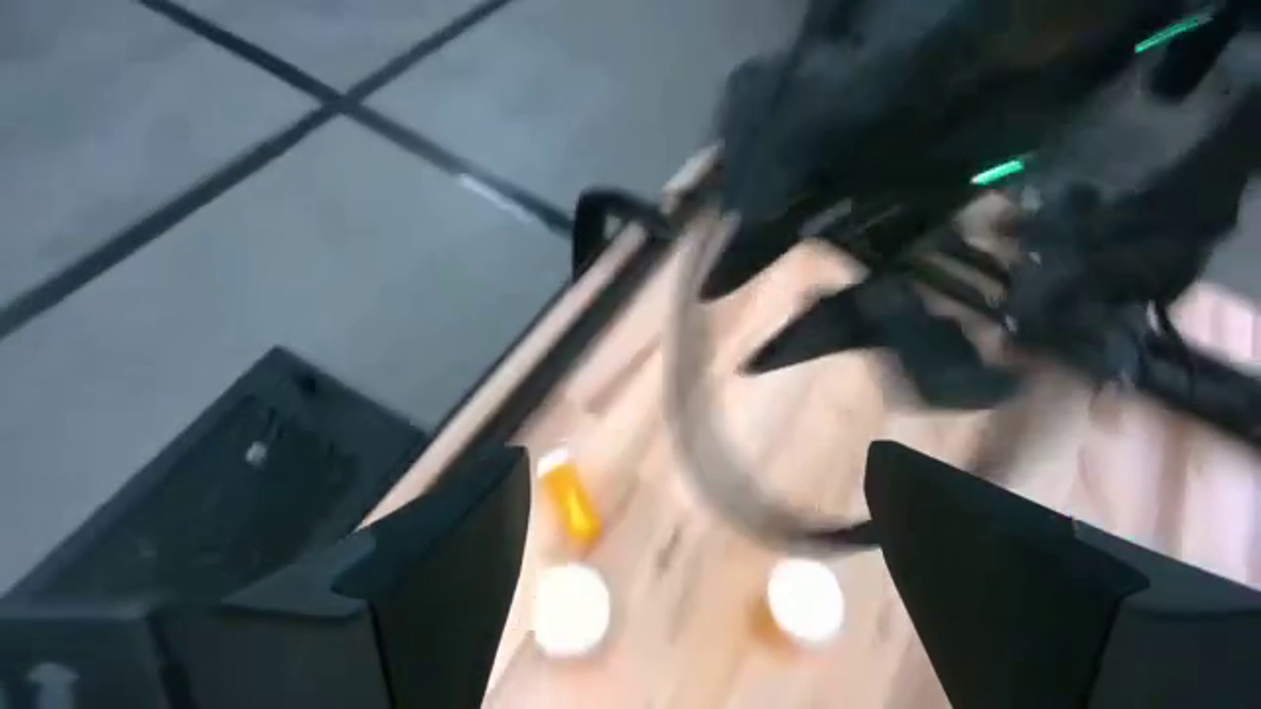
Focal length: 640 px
The white cap located at (572, 591) width in cm? Answer in a sentence.
The white cap located at (572, 591) has a width of 4.4 centimetres.

Find the distance between the small vial located at (558, 471) and the camera. (in cm) Answer in a sentence.
From where the picture was taken, the small vial located at (558, 471) is about 47.3 centimetres away.

